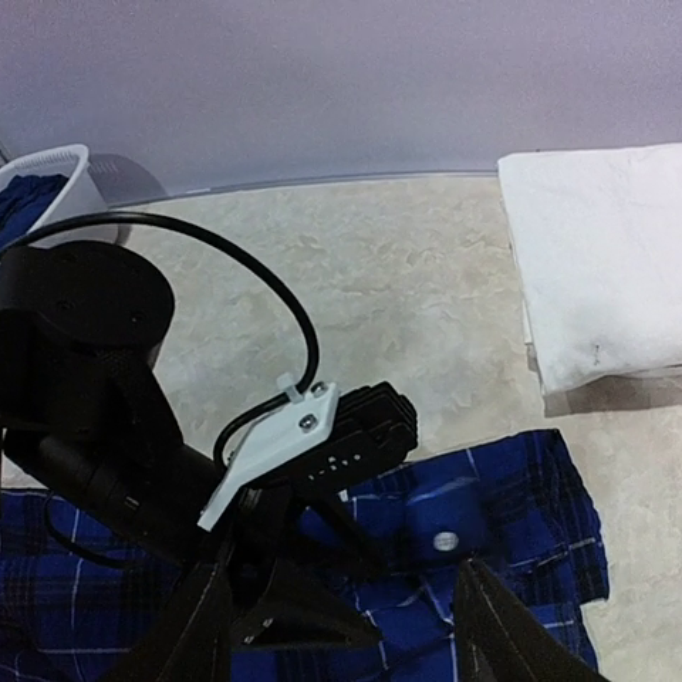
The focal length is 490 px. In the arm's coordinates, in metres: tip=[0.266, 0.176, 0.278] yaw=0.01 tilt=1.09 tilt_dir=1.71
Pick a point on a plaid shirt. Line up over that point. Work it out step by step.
Plaid shirt: pixel (36, 611)
Where the gripper would land: (433, 625)
Error right in the picture ≈ -0.325 m
Error up in the picture ≈ -0.009 m, after correcting for the viewing angle (in raw pixels, the point is above the landing spot)
Picture right, in the arm's axes = (cos(yaw), sin(yaw)) = (cos(0.01), sin(0.01)) = (1.000, 0.010)
Picture up, in the arm's axes = (-sin(yaw), cos(yaw)) = (-0.010, 1.000)
Move = error right · picture right + error up · picture up = -0.325 · (1.000, 0.010) + (-0.009) · (-0.010, 1.000) = (-0.325, -0.012) m
Goal = tip + move = (0.266, 0.176) + (-0.325, -0.012) = (-0.059, 0.164) m
Distance to move = √((-0.325)² + (-0.012)²) = 0.325 m
Lined up to begin with (within 0.02 m)? 0.325 ≥ 0.02, so no
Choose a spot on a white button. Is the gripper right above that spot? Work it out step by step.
White button: pixel (445, 540)
Where the gripper would land: (433, 625)
Error right in the picture ≈ 0.014 m
Error up in the picture ≈ 0.059 m
Picture right, in the arm's axes = (cos(yaw), sin(yaw)) = (cos(0.01), sin(0.01)) = (1.000, 0.010)
Picture up, in the arm's axes = (-sin(yaw), cos(yaw)) = (-0.010, 1.000)
Move = error right · picture right + error up · picture up = 0.014 · (1.000, 0.010) + 0.059 · (-0.010, 1.000) = (0.013, 0.059) m
Goal = tip + move = (0.266, 0.176) + (0.013, 0.059) = (0.279, 0.235) m
Distance to move = √(0.013² + 0.059²) = 0.060 m
Lined up (within 0.02 m)? 0.060 ≥ 0.02, so no
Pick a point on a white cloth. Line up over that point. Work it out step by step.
White cloth: pixel (651, 249)
Where the gripper would land: (433, 625)
Error right in the picture ≈ 0.221 m
Error up in the picture ≈ 0.242 m
Picture right, in the arm's axes = (cos(yaw), sin(yaw)) = (cos(0.01), sin(0.01)) = (1.000, 0.010)
Picture up, in the arm's axes = (-sin(yaw), cos(yaw)) = (-0.010, 1.000)
Move = error right · picture right + error up · picture up = 0.221 · (1.000, 0.010) + 0.242 · (-0.010, 1.000) = (0.219, 0.244) m
Goal = tip + move = (0.266, 0.176) + (0.219, 0.244) = (0.485, 0.420) m
Distance to move = √(0.219² + 0.244²) = 0.328 m
Lined up to begin with (within 0.02 m)? 0.328 ≥ 0.02, so no
